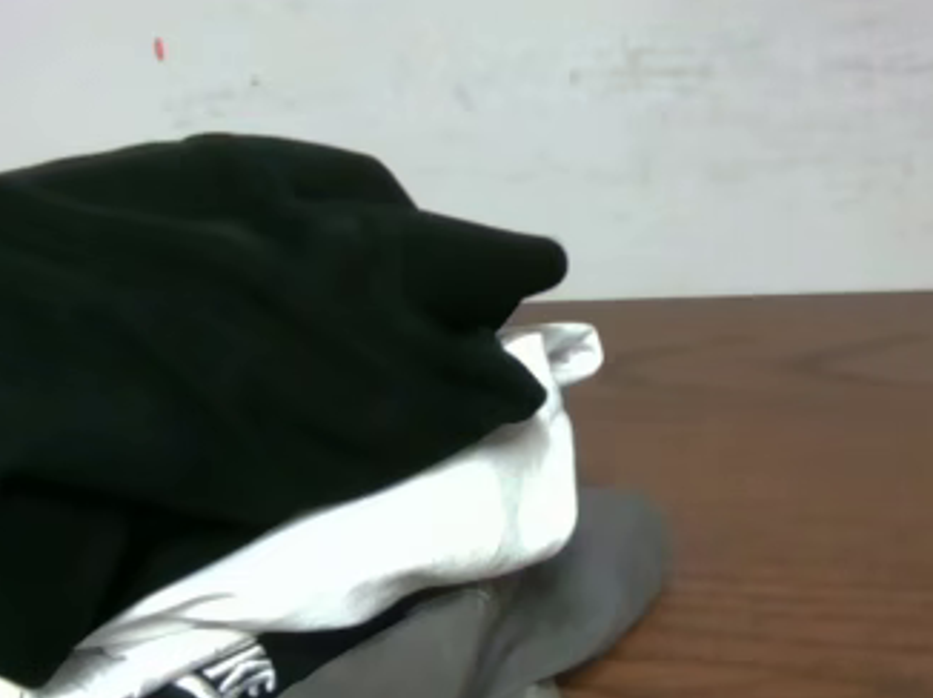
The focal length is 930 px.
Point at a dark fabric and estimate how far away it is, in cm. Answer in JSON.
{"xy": [35, 373], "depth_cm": 18.9}
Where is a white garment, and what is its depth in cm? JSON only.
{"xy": [467, 519], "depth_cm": 23.5}
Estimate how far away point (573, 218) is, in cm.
58.7
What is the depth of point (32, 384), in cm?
18.9
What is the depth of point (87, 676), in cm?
19.9
